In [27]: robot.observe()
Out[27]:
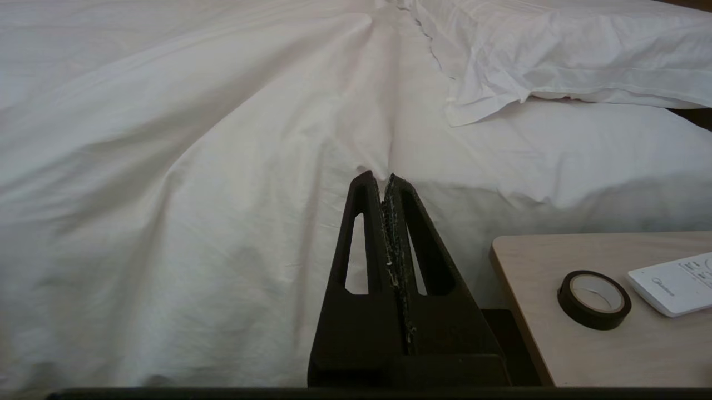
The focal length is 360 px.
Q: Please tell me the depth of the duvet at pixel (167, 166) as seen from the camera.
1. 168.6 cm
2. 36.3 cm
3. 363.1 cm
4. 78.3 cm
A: 2
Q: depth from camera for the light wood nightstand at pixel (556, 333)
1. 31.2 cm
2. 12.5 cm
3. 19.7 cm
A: 1
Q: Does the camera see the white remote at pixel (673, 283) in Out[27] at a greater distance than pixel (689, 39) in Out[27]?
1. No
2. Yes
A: 1
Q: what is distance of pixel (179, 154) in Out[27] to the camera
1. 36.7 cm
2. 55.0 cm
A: 1
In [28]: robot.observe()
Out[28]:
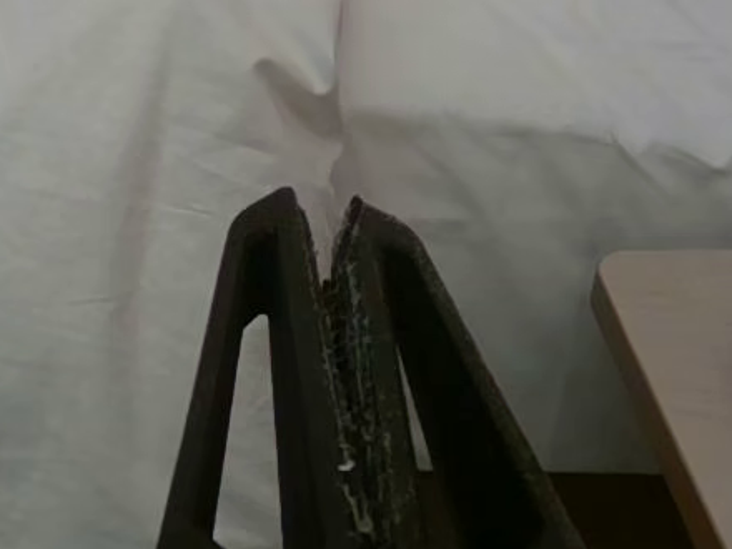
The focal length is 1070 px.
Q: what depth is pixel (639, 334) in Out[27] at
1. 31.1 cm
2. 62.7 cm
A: 1
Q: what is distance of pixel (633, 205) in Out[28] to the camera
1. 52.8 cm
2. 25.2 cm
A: 1
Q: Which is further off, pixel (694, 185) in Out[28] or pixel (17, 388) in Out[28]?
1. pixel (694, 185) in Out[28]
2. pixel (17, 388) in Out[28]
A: 1
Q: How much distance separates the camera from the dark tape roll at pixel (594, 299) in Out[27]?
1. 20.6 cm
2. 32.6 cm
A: 2
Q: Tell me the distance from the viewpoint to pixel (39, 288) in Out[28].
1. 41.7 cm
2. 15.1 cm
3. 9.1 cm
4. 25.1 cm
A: 1
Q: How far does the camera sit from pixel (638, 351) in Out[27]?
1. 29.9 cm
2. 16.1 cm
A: 1
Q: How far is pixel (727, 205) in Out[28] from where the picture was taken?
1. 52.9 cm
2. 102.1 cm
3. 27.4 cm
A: 1
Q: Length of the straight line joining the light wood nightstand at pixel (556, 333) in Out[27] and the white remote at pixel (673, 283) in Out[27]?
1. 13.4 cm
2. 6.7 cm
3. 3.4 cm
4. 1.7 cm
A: 1
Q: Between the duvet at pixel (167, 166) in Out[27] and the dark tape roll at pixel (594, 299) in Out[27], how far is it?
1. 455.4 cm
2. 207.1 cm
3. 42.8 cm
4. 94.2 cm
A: 3
